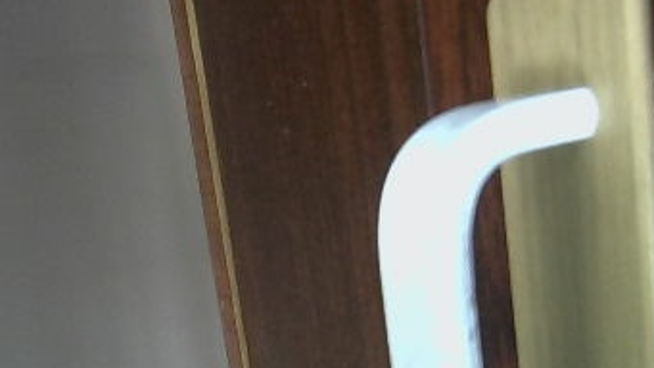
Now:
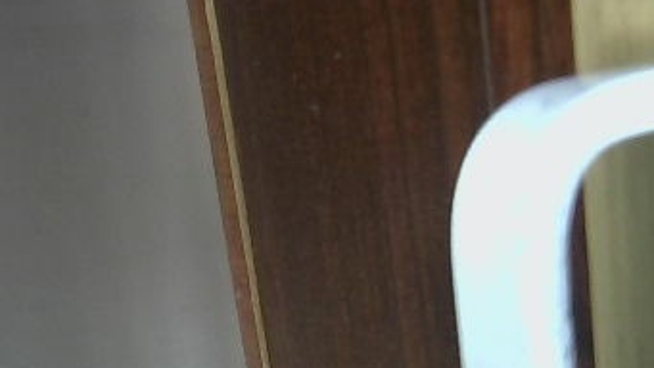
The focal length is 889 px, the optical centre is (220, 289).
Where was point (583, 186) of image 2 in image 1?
[497, 197]
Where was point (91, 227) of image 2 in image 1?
[84, 241]
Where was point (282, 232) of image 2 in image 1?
[260, 246]
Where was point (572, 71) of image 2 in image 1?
[490, 97]
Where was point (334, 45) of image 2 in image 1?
[302, 74]
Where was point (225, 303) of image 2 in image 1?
[210, 314]
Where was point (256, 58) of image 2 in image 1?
[235, 86]
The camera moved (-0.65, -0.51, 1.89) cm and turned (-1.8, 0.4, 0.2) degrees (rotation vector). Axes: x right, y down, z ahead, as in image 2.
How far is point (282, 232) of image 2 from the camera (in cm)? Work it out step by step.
In image 1: (260, 246)
Lens distortion: small
Without the rotation = (260, 246) rotated by (1.8, -0.4, -0.2) degrees = (254, 218)
Shift in x = 254 - 282 = -28 px
Pixels from centre = 254 - 220 = 34 px
Depth = (focal length · move right - pixels from centre · move ahead) / shift = (889 · (-0.65) - 34 · 1.89) / (-28) = (-577.85 - 64.26) / (-28) = -642.11 / (-28) = 22.9 cm
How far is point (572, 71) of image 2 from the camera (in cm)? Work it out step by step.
In image 1: (490, 97)
Lens distortion: small
Without the rotation = (490, 97) rotated by (1.8, -0.4, -0.2) degrees = (484, 67)
Shift in x = 484 - 572 = -88 px
Pixels from centre = 484 - 220 = 264 px
Depth = (focal length · move right - pixels from centre · move ahead) / shift = (889 · (-0.65) - 264 · 1.89) / (-88) = (-577.85 - 498.96) / (-88) = -1076.81 / (-88) = 12.2 cm
